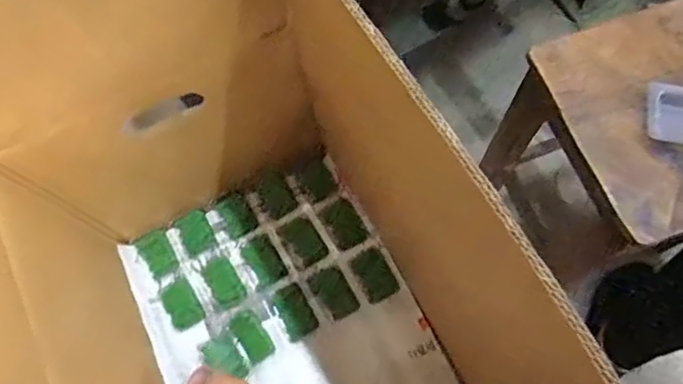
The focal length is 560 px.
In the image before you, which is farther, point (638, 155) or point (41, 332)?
point (638, 155)

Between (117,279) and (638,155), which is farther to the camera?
(117,279)

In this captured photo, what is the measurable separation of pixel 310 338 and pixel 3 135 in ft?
1.291

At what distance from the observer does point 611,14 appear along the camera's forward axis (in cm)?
121.3

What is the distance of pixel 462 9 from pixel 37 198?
71.0 cm

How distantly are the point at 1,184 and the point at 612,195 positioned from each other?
0.593 m

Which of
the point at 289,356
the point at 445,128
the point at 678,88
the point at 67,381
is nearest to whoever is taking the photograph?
the point at 445,128

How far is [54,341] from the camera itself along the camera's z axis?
50.9cm

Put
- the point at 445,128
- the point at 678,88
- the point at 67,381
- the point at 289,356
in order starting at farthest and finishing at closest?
the point at 289,356 → the point at 678,88 → the point at 67,381 → the point at 445,128

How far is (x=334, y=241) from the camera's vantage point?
72.7 centimetres

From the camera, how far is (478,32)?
104.9 centimetres

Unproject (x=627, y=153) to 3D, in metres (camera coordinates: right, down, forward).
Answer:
(0.303, -0.041, 0.587)

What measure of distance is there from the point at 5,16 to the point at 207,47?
0.185 metres

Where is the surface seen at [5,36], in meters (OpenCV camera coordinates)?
(-0.236, -0.109, 0.413)

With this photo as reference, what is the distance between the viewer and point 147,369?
636 mm

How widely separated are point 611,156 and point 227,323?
1.591 ft

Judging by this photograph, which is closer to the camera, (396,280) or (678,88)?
(678,88)

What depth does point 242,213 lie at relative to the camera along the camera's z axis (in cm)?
75.5

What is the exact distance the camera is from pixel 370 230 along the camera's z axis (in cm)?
72.3

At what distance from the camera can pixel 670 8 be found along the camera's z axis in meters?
0.641

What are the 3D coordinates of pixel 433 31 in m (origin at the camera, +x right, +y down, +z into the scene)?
(0.163, -0.282, 1.000)

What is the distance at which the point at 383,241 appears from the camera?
0.717 m

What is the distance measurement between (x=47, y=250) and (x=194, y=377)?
208mm
